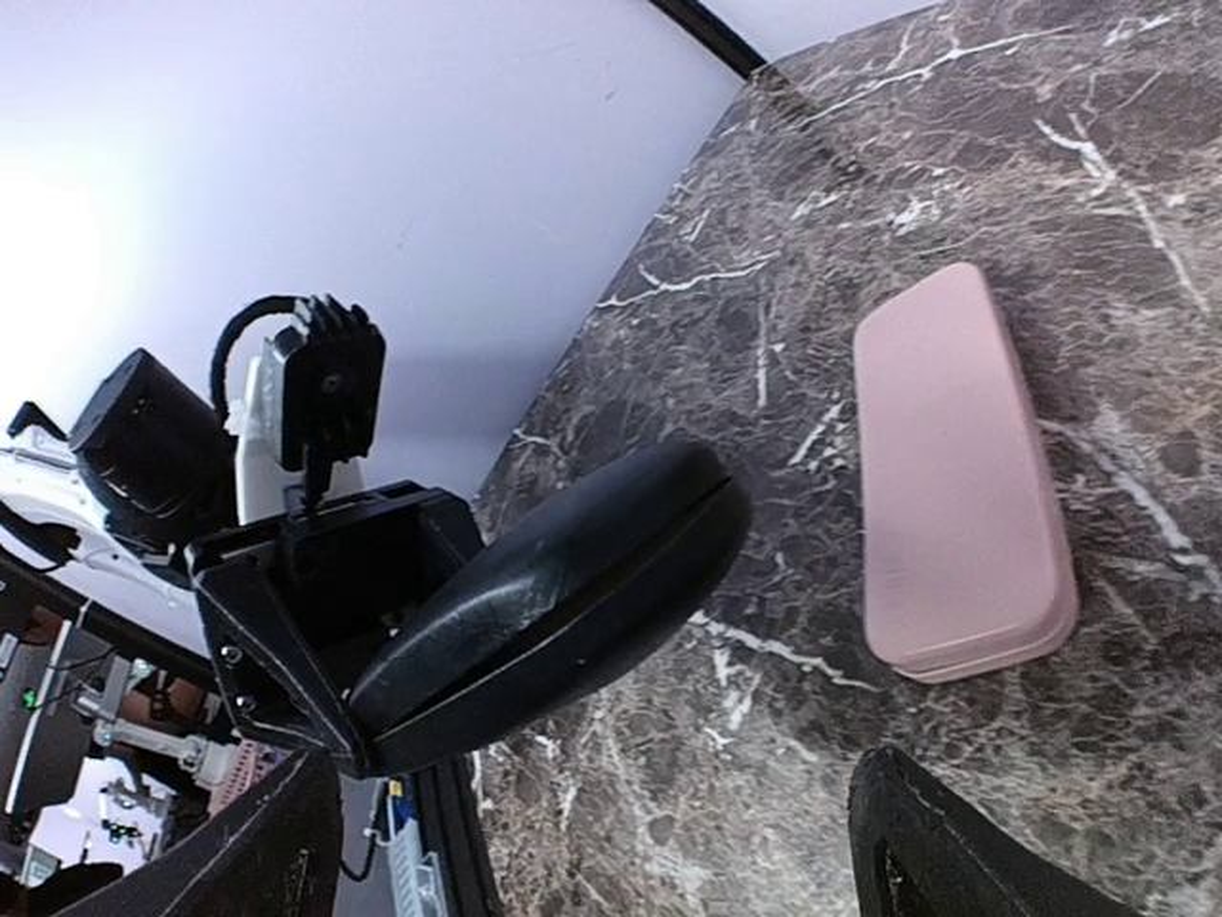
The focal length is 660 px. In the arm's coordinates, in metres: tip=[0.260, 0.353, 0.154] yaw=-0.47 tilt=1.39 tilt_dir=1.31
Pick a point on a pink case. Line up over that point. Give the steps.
Pink case: at (969, 572)
Spot straight below the gripper: (960, 854)
Error right in the image ≈ 0.041 m
Error up in the image ≈ 0.074 m
Image right, in the arm's axes = (cos(yaw), sin(yaw)) = (cos(-0.47), sin(-0.47)) = (0.892, -0.453)
Image up, in the arm's axes = (-sin(yaw), cos(yaw)) = (0.453, 0.892)
Move = error right × image right + error up × image up = 0.041 × (0.892, -0.453) + 0.074 × (0.453, 0.892) = (0.070, 0.047) m
Target = tip + move = (0.260, 0.353) + (0.070, 0.047) = (0.330, 0.400) m
Distance to move = √(0.070² + 0.047²) = 0.084 m
Already lined up (within 0.02 m)? 0.084 ≥ 0.02, so no
